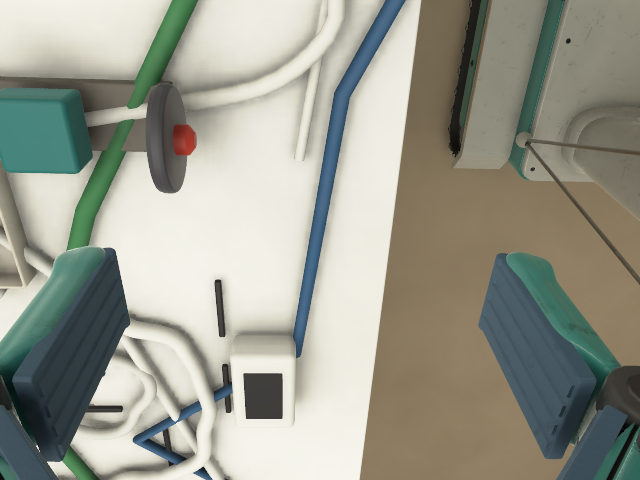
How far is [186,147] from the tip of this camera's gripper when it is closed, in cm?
21.7

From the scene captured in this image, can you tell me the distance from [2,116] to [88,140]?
0.052 m

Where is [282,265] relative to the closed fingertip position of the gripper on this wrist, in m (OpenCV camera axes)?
(-0.030, 0.010, 0.309)

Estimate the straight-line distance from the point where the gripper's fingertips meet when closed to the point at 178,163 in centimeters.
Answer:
22.9

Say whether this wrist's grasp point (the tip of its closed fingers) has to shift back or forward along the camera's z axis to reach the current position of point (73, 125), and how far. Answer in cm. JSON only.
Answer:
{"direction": "forward", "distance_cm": 18.9}

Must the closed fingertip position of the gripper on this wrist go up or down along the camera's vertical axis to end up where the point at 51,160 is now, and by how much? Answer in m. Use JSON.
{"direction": "up", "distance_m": 0.064}

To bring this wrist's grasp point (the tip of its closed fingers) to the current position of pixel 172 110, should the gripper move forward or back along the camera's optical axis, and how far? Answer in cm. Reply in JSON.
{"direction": "forward", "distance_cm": 18.2}

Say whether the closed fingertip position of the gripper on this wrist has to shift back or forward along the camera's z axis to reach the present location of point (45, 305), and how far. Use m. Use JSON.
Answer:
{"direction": "back", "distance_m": 0.030}

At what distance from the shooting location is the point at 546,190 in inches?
49.12

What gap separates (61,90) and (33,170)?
55 mm

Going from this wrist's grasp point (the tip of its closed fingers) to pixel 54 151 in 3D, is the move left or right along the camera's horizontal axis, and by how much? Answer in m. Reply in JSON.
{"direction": "left", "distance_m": 0.168}

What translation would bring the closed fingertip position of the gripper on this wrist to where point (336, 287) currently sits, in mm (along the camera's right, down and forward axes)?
(18, 31, 324)

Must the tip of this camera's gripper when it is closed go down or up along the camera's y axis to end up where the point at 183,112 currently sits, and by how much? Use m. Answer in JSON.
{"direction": "up", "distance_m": 0.100}

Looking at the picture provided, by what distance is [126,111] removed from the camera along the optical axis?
1.165 feet

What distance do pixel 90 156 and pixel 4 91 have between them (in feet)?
0.205

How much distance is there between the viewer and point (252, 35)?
1.133ft

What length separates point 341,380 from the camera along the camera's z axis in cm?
52.3

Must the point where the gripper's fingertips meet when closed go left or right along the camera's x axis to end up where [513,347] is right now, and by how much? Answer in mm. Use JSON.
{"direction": "right", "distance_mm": 49}

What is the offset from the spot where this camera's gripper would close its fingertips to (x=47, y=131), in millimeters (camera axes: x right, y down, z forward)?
(-169, -81, 184)

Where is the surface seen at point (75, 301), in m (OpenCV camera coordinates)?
(-0.052, 0.013, 0.108)
